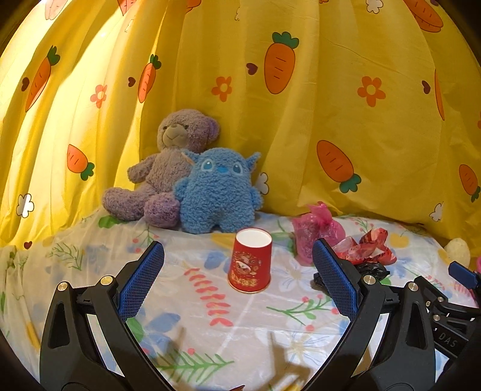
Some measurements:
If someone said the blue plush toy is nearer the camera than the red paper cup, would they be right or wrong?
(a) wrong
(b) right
a
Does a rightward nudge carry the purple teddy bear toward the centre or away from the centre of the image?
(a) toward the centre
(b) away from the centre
a
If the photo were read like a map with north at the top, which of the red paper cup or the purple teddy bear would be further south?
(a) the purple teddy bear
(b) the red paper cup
b
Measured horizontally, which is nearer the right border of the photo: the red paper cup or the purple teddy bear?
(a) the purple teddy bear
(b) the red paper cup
b
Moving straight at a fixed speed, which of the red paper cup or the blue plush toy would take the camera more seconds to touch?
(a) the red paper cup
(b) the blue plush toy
b
